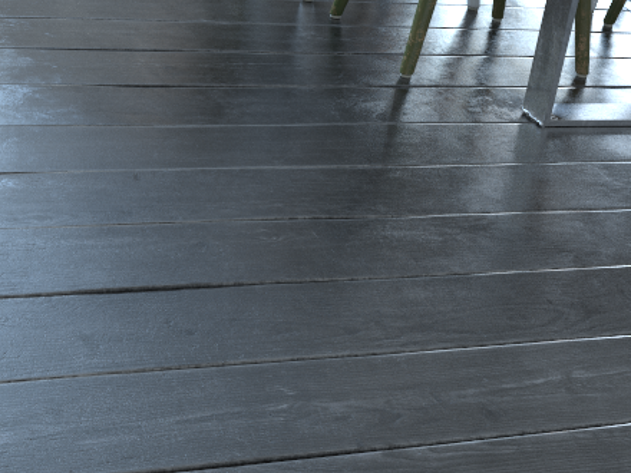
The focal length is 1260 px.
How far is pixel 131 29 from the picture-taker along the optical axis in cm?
242

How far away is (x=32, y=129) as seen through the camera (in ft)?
6.31

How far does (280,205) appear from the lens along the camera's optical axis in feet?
5.90

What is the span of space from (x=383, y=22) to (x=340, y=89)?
1.56 ft

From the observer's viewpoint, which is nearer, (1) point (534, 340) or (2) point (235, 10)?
(1) point (534, 340)

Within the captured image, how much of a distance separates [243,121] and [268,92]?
0.15 m

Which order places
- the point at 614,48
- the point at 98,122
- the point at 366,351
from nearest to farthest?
the point at 366,351, the point at 98,122, the point at 614,48

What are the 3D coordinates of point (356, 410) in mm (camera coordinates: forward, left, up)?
(1368, -44, -187)

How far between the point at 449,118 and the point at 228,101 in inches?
15.5

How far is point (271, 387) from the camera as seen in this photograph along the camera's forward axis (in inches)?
54.5

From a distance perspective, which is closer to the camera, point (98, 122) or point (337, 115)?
point (98, 122)

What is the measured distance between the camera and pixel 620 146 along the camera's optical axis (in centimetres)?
221

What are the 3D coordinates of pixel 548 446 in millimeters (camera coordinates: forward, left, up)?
(1358, -249, -224)

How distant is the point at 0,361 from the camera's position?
1355 millimetres

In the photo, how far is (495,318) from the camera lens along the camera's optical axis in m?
1.59

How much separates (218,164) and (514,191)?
462 mm

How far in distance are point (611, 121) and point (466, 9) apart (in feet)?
2.27

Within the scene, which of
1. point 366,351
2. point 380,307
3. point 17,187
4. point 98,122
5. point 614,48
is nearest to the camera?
point 366,351

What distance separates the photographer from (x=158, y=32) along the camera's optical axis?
7.95 feet

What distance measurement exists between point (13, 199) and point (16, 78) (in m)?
0.47

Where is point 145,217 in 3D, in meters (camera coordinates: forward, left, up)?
(1.71, 0.23, 0.03)

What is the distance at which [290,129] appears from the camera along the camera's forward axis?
6.80ft

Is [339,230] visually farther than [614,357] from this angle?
Yes
